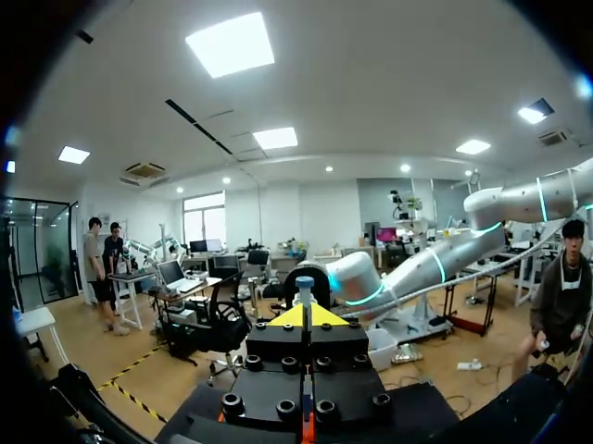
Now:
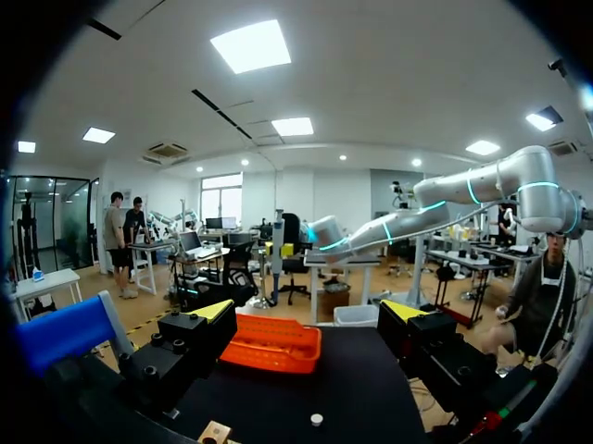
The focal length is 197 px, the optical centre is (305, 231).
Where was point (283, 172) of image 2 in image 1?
[267, 188]
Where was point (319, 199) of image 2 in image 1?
[305, 215]
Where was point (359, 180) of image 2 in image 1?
[346, 192]
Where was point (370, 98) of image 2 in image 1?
[359, 102]
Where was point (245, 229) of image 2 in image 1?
[231, 251]
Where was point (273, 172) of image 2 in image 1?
[257, 189]
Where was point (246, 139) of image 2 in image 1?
[227, 154]
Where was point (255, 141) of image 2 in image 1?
[236, 157]
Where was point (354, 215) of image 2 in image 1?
[344, 229]
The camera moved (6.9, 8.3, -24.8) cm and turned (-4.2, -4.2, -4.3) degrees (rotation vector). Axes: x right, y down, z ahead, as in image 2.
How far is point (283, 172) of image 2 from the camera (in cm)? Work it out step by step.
In image 1: (267, 188)
Lens distortion: small
Corrected for the turn = (267, 188) rotated by (4.2, 4.2, 4.3) degrees = (285, 171)
Disparity in x = 285 − 283 = 2 px, too small to triangulate
Depth by eye ≈ 515.2 cm
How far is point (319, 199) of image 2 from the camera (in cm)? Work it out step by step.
In image 1: (305, 215)
Lens distortion: small
Corrected for the turn = (305, 215) rotated by (4.2, 4.2, 4.3) degrees = (321, 201)
Disparity in x = 321 − 319 = 2 px, too small to triangulate
Depth by eye ≈ 522.1 cm
